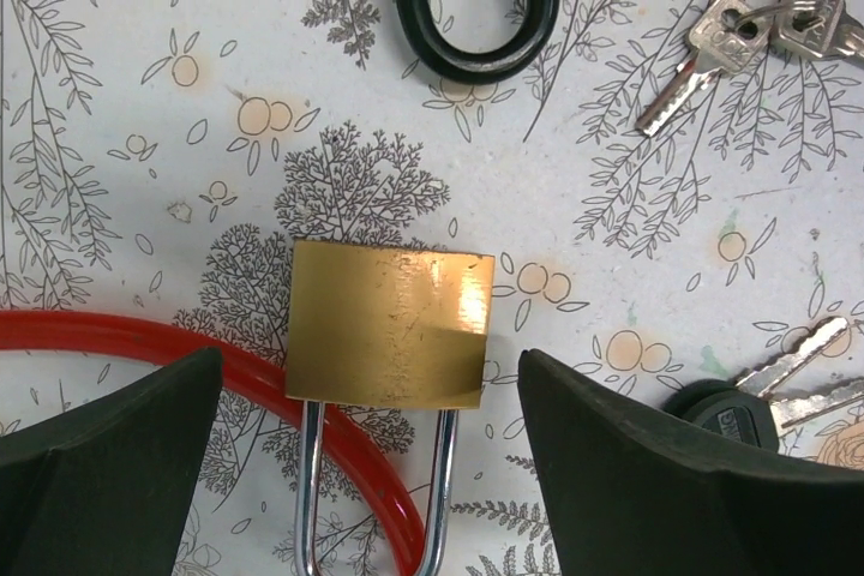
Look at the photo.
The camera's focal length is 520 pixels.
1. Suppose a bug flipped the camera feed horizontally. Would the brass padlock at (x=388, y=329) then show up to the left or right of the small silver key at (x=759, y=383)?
right
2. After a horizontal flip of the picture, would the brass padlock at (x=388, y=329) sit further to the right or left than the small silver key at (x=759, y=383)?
right
